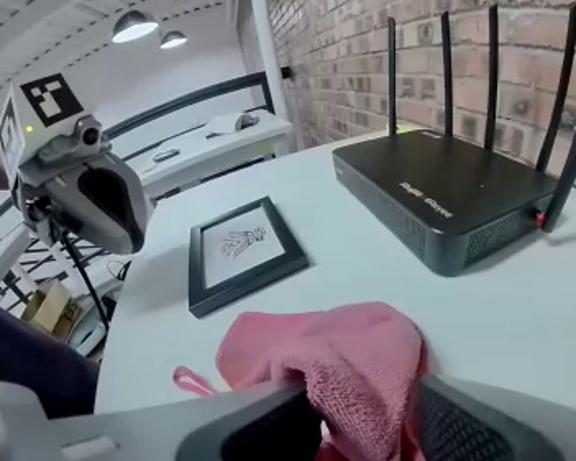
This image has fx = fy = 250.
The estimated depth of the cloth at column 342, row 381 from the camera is 9.2 cm.
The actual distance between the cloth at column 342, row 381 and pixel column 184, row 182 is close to 87.4 cm.
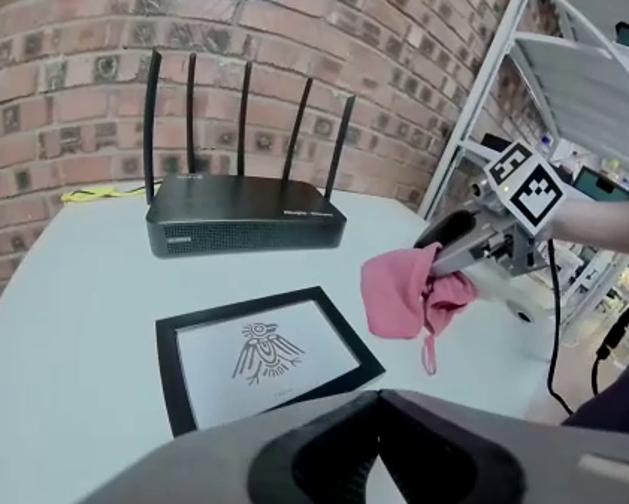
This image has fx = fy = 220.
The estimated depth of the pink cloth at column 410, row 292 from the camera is 22.9 cm.
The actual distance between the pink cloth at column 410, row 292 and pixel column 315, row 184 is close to 43.8 cm.
